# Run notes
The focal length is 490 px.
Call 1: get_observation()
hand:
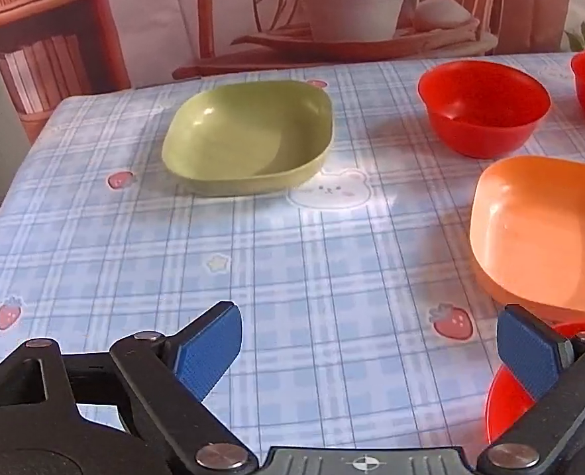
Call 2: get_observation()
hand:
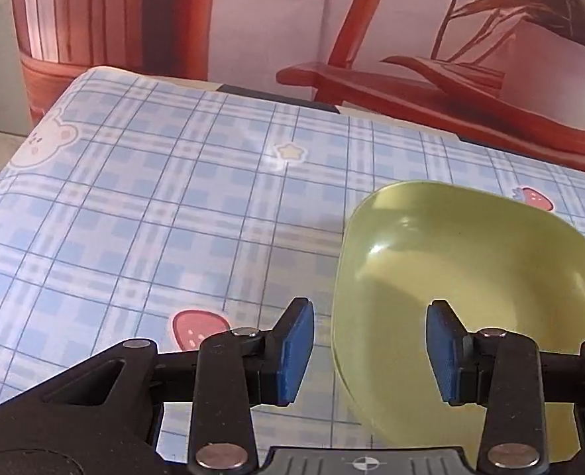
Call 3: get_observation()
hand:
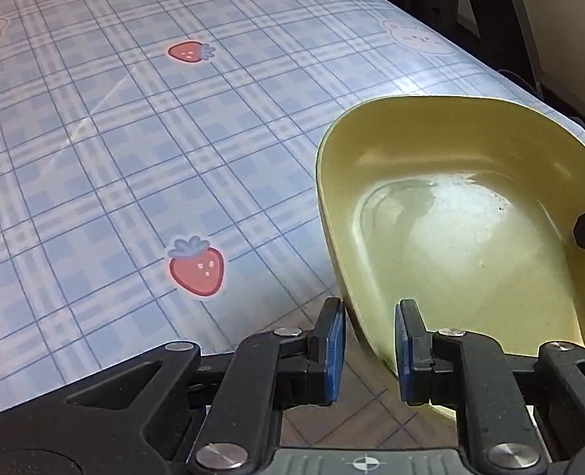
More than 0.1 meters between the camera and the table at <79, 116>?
yes
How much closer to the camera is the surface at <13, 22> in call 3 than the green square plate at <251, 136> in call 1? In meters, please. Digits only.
0.160
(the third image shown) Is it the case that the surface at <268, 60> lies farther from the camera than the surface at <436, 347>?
yes
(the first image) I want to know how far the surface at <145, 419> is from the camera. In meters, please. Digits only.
0.077
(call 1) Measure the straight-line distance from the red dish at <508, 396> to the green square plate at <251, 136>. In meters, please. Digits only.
0.331
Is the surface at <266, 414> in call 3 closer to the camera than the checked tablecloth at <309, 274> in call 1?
yes
